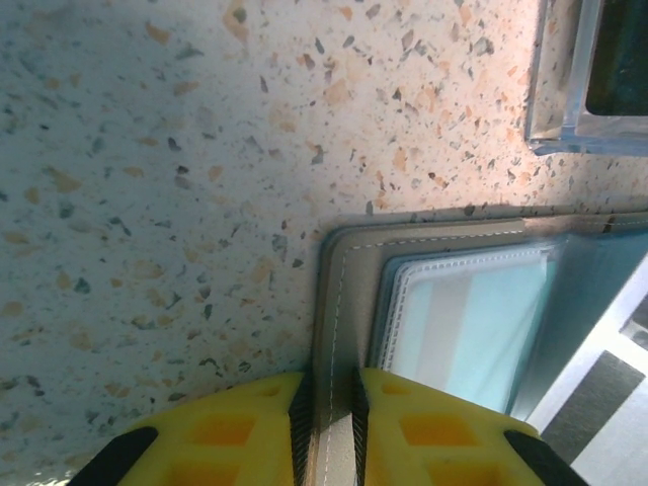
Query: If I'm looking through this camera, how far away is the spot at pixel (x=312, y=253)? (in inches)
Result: 3 inches, roughly.
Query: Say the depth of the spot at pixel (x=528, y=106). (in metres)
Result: 0.10 metres.
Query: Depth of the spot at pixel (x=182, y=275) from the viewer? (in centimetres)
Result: Its depth is about 7 centimetres.
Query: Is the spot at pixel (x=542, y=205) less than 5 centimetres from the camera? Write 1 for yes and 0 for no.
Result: 0
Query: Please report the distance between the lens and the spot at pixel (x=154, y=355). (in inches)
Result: About 3 inches.
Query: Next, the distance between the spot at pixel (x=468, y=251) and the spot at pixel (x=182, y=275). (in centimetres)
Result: 7 centimetres or so.
